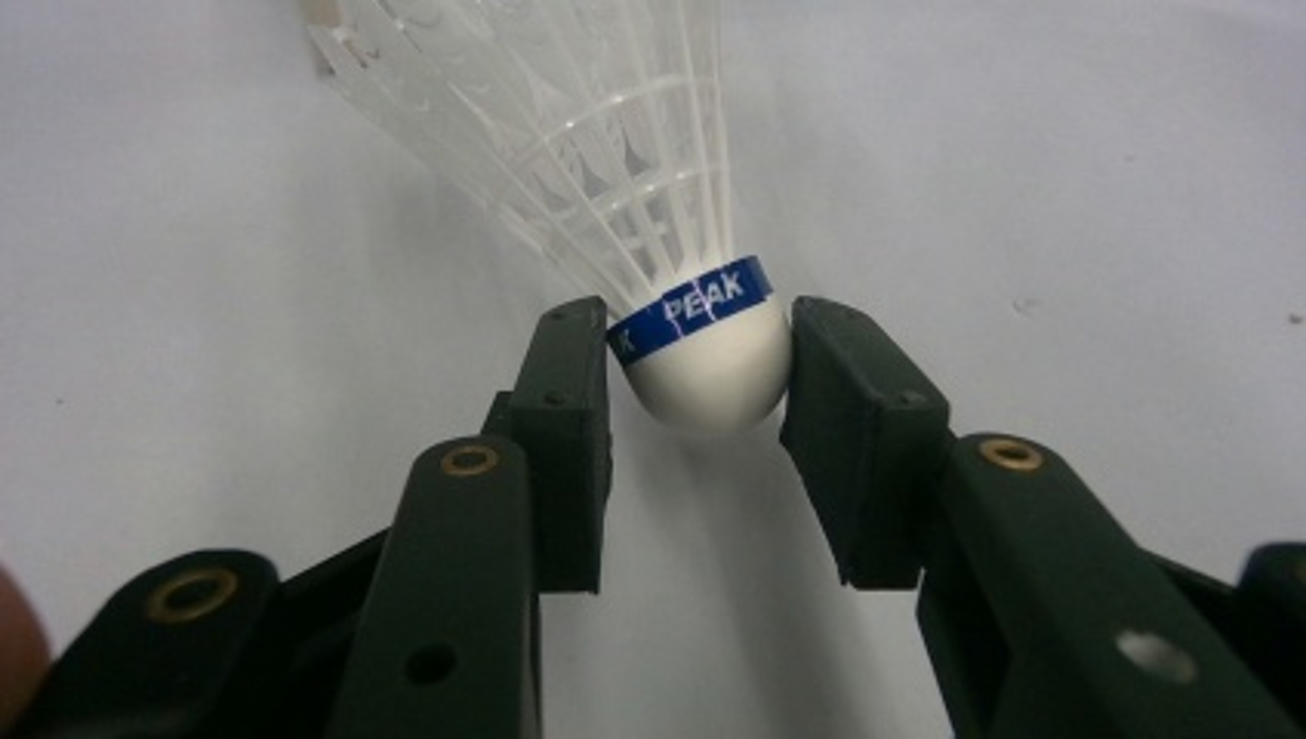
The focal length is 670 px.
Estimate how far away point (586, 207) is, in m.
0.097
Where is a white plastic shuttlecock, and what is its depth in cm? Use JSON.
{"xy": [549, 96], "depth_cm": 9.6}
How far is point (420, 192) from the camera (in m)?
0.140
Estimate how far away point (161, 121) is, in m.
0.149
